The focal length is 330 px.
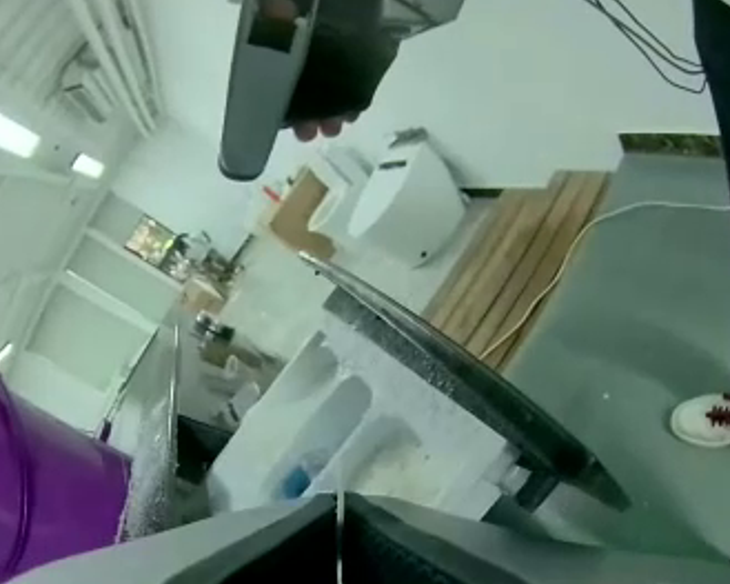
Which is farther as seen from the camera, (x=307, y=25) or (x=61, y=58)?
(x=61, y=58)

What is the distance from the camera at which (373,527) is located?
79 mm

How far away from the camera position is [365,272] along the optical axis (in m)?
2.481

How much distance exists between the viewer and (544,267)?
1.203m

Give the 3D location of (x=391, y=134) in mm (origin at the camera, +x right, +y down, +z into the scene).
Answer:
(172, -957, 1977)

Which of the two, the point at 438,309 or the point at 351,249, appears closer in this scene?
the point at 438,309

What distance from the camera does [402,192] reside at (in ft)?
5.754

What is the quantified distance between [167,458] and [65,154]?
4251 mm

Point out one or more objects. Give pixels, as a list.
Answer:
- white detergent drawer (329, 425)

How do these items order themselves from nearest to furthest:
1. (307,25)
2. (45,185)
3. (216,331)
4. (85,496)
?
(307,25) < (85,496) < (216,331) < (45,185)

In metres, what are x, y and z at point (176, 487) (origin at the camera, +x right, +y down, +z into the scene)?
(-0.105, 0.109, 0.151)

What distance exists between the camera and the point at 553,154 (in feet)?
4.413

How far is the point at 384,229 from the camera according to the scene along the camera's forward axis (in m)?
1.833

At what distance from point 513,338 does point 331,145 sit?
1899 millimetres

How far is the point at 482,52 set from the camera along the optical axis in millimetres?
1134

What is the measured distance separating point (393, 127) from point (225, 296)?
3.833 metres

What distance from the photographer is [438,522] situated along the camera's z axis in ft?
0.262

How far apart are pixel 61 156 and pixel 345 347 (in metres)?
4.248
